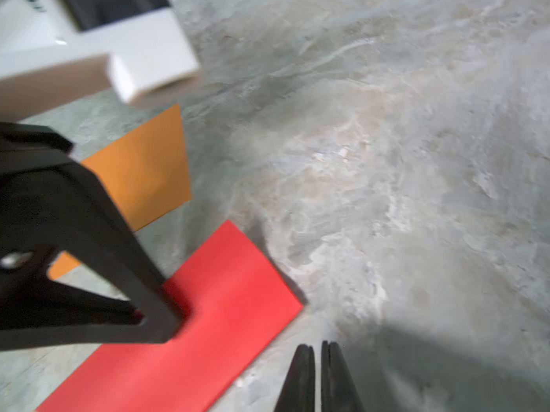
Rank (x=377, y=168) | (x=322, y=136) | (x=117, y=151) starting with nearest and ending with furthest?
(x=377, y=168) → (x=322, y=136) → (x=117, y=151)

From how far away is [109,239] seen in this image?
11.1 centimetres

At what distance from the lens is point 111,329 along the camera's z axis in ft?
0.406

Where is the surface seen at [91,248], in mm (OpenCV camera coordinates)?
(-66, 15, 108)

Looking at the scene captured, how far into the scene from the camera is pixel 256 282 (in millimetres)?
128

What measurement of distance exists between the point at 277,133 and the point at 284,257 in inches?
3.28

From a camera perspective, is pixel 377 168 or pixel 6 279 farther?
pixel 377 168

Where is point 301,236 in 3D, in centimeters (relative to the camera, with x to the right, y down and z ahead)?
(1.5, 1.4, 13.4)

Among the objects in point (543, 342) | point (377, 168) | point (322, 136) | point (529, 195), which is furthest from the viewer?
point (322, 136)

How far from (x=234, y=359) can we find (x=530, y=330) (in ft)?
0.371

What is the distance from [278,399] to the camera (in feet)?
0.224

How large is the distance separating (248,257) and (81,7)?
105 millimetres

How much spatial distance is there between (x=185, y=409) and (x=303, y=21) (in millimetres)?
269

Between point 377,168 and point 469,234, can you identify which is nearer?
point 469,234

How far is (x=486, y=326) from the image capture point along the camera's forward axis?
0.084 metres

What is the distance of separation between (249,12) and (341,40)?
5.26 inches

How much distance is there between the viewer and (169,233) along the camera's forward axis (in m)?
0.173

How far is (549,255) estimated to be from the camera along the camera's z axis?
8.5 cm

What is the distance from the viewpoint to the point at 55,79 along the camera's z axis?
3.89 inches

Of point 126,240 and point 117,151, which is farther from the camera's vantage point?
point 117,151

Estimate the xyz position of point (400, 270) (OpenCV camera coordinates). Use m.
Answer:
(0.054, 0.025, 0.105)

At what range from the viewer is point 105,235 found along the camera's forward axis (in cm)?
11.0

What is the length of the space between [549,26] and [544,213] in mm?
112
